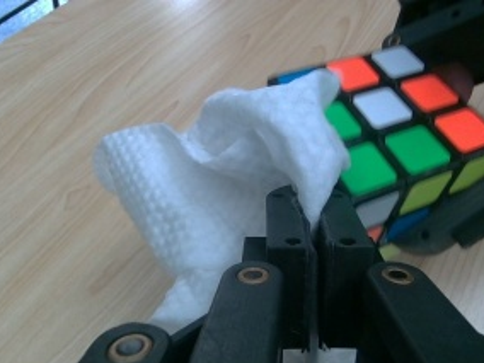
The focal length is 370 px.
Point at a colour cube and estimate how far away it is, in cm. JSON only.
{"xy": [423, 144], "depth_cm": 10.6}
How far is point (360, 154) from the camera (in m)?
0.101
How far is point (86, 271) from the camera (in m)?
0.211
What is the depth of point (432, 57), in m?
0.148
